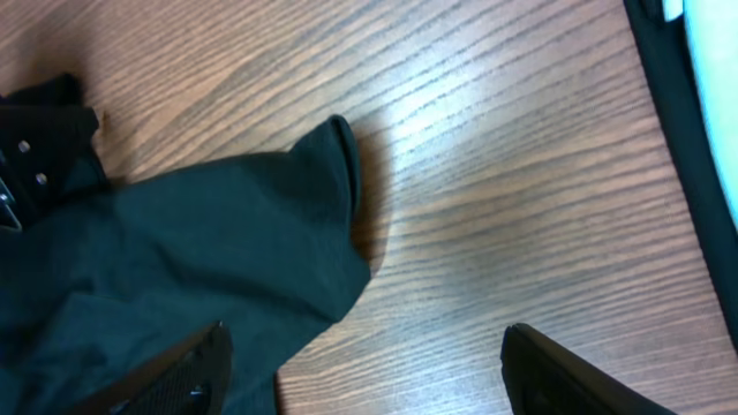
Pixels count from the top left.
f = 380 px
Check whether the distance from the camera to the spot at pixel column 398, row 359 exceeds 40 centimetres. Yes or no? no
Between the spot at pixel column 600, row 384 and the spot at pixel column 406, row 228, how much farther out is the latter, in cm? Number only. 16.9
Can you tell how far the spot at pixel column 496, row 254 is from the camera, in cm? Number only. 22.0
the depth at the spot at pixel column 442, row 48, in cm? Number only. 20.9
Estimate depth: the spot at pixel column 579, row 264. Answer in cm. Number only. 21.0
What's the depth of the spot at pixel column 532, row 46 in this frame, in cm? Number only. 19.9
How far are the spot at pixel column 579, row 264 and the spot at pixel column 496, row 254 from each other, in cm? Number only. 4.5
